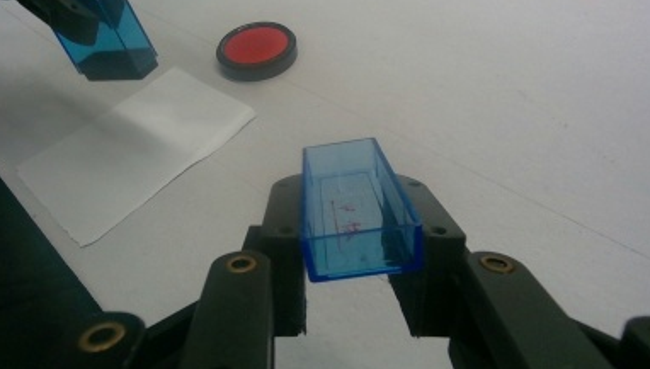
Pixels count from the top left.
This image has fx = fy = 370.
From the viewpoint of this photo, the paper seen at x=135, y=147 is 26.7 centimeters away.
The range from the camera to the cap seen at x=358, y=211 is 8.8 centimeters.
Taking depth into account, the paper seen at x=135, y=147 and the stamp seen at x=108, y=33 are 8.8 centimeters apart.
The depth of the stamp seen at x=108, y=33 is 20.4 centimeters.
